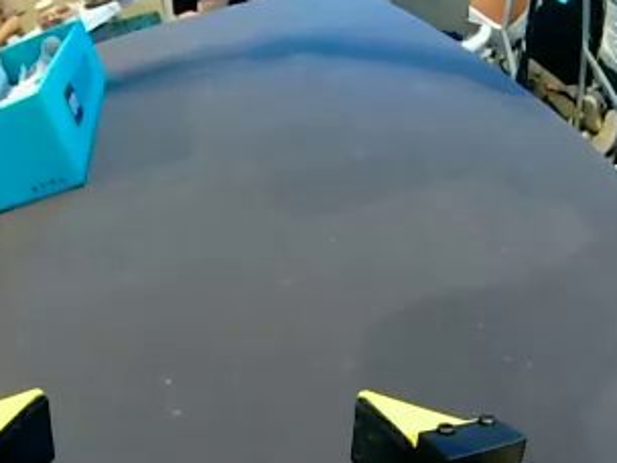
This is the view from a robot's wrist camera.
Tell me the distance from the viewpoint to the spot at pixel 289,301. Report lengths in centimeters. Format: JSON
Answer: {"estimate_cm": 34.3}
Which of the spot at pixel 372,307 or the spot at pixel 350,65 is the shorter distance from the camera? Format: JSON
Answer: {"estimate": "spot at pixel 372,307"}
checking depth order, the spot at pixel 240,240 or the spot at pixel 92,49 nearer the camera? Format: JSON
Answer: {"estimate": "spot at pixel 240,240"}
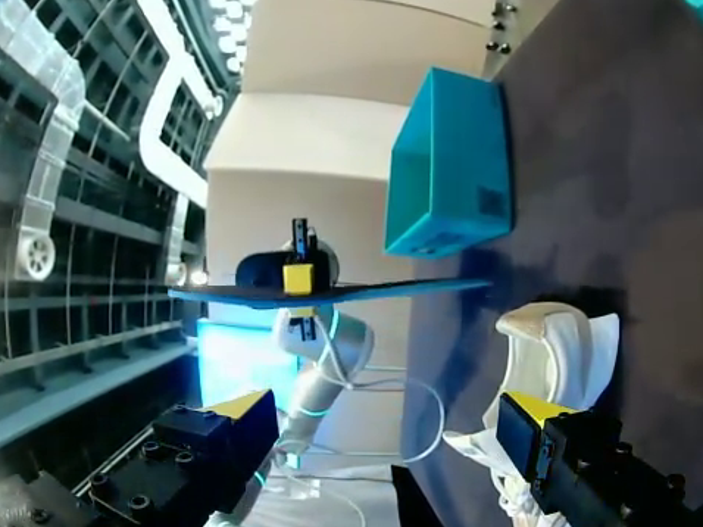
Tell me the distance from the viewpoint to the spot at pixel 421,49. Report lengths in centimeters. Format: JSON
Answer: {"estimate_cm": 181.1}
Which of the spot at pixel 178,224 or the spot at pixel 361,172 is the shorter distance from the camera? Format: JSON
Answer: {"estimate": "spot at pixel 361,172"}
checking depth order, the spot at pixel 165,373 or the spot at pixel 409,31 nearer the camera? Format: JSON
Answer: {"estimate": "spot at pixel 409,31"}
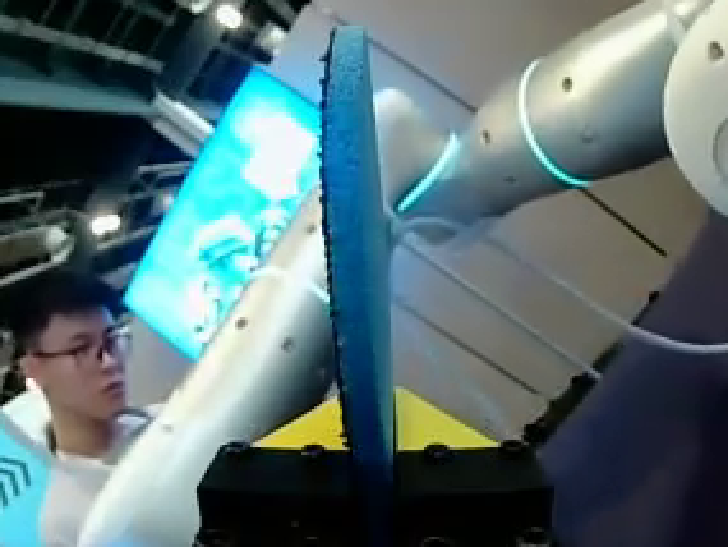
Tell me the distance from the viewpoint to the spot at pixel 141,39. Report lengths in centimeters. Format: JSON
Answer: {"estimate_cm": 794.2}
Which of the spot at pixel 75,226 or the spot at pixel 632,182 is the shorter distance from the camera? Format: JSON
Answer: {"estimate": "spot at pixel 632,182"}
checking depth order, the spot at pixel 386,47 or the spot at pixel 532,11 nearer the camera? Format: JSON
Answer: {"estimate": "spot at pixel 532,11"}
